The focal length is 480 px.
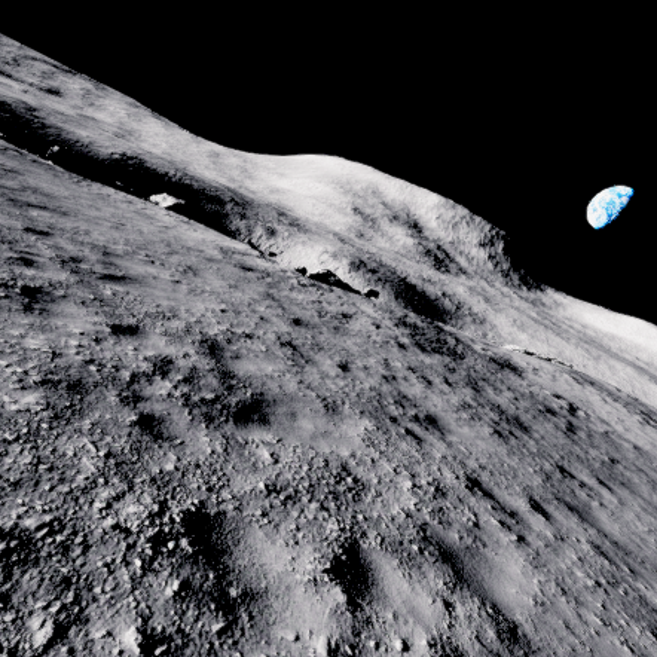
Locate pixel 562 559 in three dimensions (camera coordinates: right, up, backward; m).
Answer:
(2.55, -2.53, -4.84)

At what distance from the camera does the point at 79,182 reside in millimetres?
16677

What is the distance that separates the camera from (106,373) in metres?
4.47

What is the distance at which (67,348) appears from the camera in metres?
4.62

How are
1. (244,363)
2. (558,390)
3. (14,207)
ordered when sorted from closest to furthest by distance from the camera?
(244,363)
(14,207)
(558,390)

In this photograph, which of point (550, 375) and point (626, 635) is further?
point (550, 375)

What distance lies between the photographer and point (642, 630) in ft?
13.4

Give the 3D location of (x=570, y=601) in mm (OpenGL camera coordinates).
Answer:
(2195, -2487, -4004)

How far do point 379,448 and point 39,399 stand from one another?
3.65 metres

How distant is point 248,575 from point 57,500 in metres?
1.15

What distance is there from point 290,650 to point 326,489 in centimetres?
187

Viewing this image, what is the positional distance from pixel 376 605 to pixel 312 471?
1.60m

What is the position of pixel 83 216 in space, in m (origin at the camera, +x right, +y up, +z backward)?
(-5.66, 2.53, -11.67)

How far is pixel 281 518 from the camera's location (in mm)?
3414

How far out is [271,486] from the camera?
149 inches

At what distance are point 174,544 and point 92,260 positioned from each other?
692 centimetres

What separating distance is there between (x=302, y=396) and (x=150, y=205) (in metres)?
15.3

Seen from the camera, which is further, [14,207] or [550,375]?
[550,375]

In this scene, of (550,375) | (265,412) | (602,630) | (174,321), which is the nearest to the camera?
(602,630)

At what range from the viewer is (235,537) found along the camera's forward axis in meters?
2.98

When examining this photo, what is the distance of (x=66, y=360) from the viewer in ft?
14.3

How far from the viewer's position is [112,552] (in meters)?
2.45
